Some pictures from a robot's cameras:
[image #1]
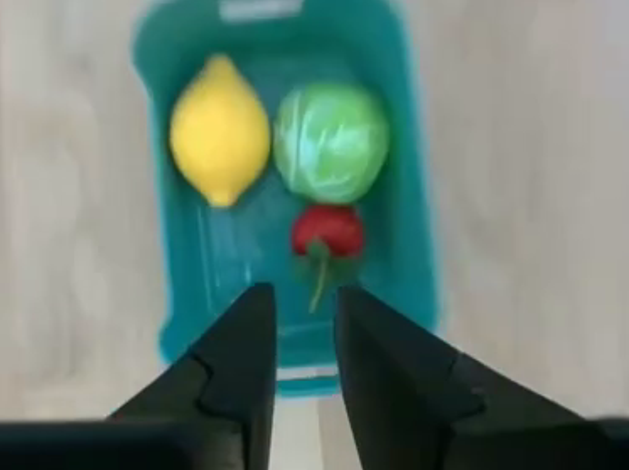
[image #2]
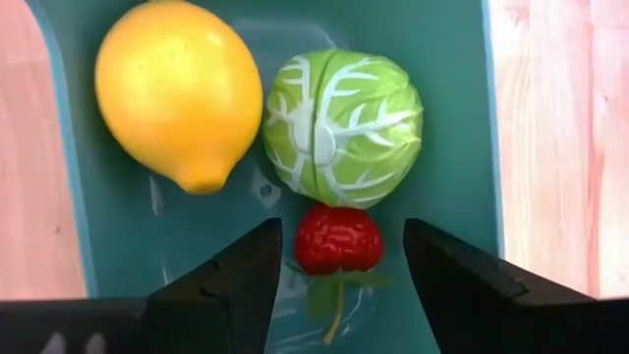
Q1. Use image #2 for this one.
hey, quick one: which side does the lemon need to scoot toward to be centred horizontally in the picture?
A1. Right.

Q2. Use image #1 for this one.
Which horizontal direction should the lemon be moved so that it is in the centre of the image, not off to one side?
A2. Right.

